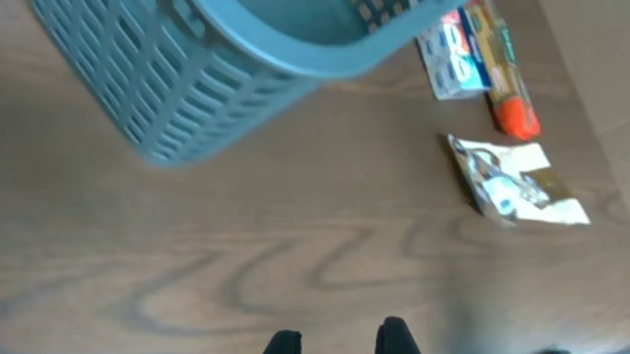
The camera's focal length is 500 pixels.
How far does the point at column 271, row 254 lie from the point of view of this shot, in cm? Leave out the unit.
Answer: 50.9
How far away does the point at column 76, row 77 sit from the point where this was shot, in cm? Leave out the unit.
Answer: 46.5
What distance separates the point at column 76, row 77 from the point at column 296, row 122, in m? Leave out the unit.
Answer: 0.238
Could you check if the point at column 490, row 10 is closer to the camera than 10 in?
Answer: nope
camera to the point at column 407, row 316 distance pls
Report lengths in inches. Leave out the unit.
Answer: 22.6
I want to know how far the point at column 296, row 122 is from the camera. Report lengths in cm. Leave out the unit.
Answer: 58.6
